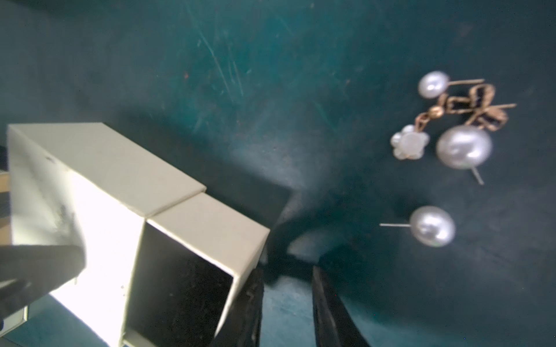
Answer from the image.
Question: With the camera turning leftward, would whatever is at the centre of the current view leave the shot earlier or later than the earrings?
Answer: later

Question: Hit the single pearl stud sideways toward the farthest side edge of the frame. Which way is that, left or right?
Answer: left

